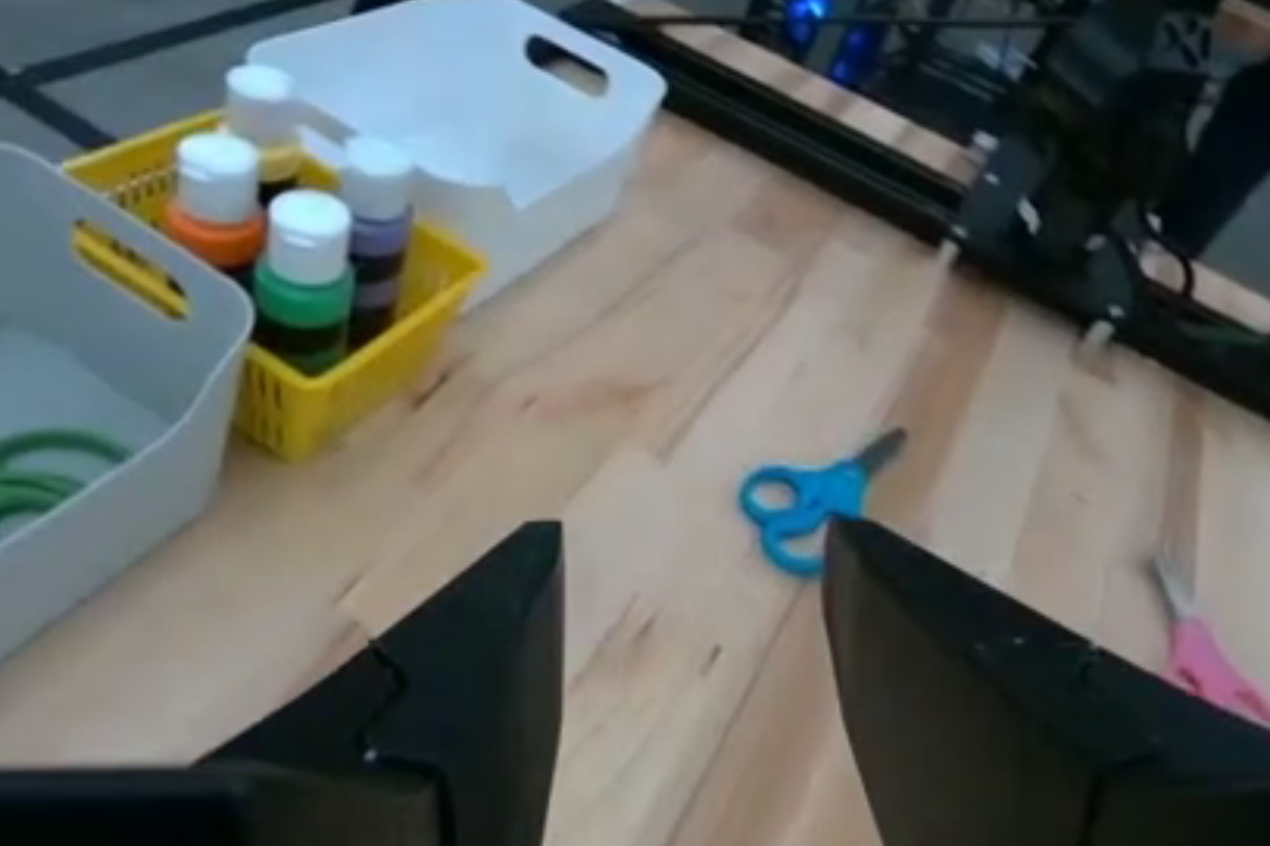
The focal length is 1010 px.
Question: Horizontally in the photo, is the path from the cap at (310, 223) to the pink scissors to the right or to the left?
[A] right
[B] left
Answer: A

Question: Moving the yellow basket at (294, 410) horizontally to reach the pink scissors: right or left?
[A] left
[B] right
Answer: B

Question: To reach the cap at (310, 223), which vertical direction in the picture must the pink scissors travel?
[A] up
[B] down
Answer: A

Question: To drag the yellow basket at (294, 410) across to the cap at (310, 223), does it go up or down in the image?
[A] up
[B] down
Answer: A

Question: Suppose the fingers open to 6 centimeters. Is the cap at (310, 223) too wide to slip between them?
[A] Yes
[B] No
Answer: B

